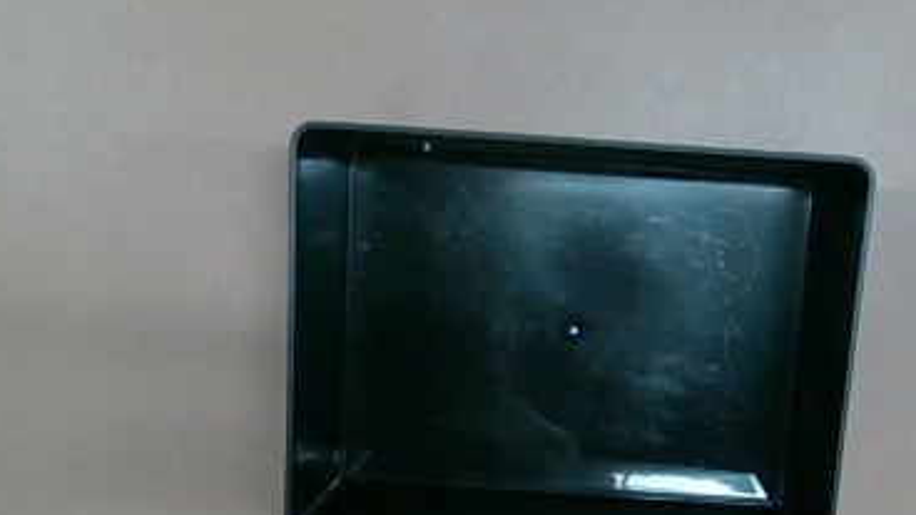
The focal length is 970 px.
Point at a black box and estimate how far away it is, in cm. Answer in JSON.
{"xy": [571, 347], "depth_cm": 65.0}
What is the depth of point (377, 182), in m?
0.633
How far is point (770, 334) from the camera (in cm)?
64.5
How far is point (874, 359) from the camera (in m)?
0.647
